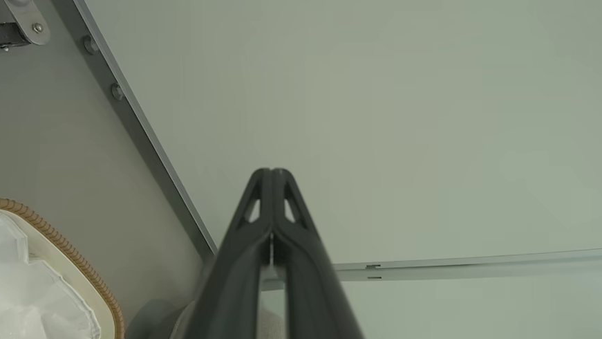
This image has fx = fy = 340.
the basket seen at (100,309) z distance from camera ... 17.2in.
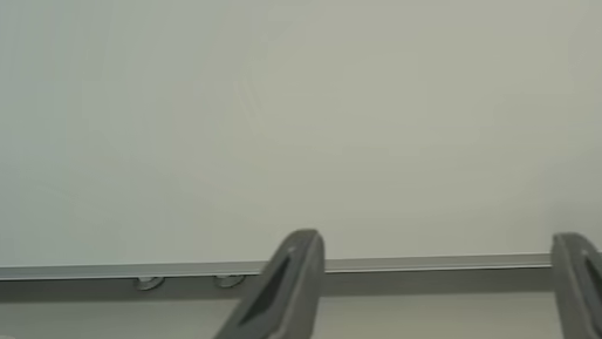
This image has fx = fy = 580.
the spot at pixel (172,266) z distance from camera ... 27.7in.
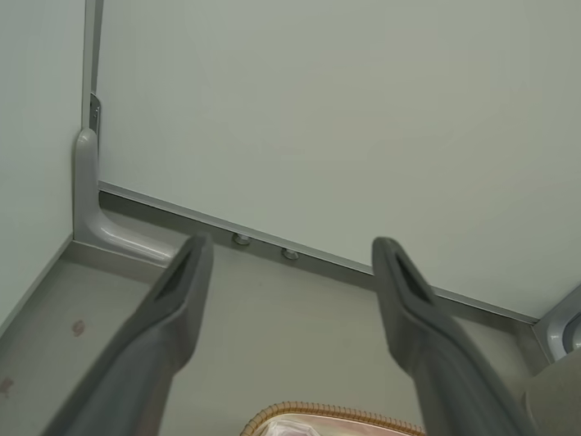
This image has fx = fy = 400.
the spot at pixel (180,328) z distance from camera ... 3.3in.
